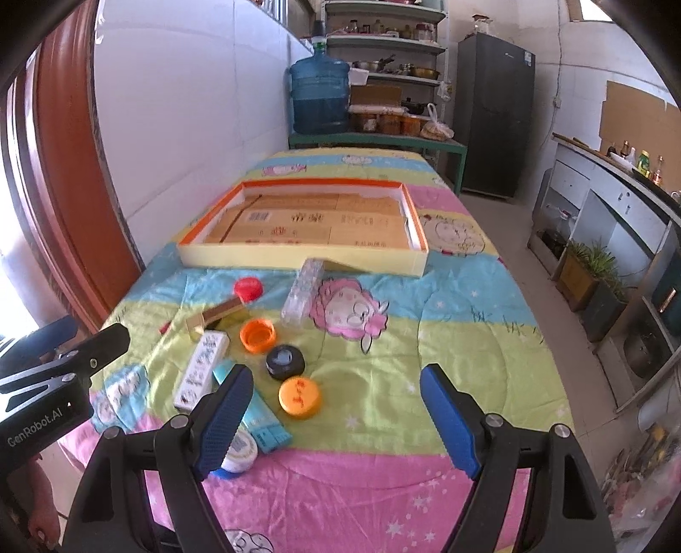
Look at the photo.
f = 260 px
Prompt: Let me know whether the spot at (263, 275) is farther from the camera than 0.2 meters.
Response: yep

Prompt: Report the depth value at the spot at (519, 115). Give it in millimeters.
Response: 1338

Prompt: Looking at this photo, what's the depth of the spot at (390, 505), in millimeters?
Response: 122

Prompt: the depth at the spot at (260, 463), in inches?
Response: 5.6

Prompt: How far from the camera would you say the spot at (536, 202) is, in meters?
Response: 1.381

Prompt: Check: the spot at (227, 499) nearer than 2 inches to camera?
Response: nope

